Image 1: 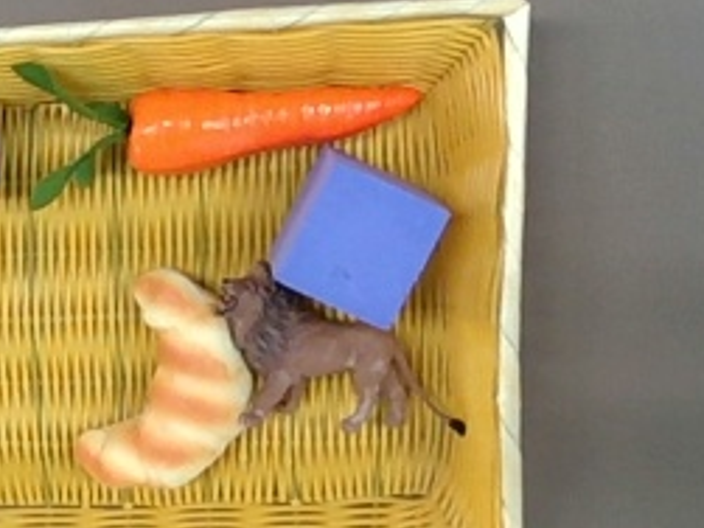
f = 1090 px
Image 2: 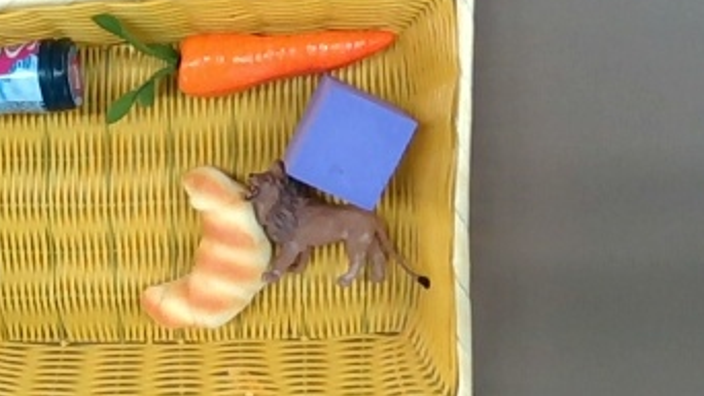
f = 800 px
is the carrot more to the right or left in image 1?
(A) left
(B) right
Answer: A
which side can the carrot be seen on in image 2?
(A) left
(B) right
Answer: A
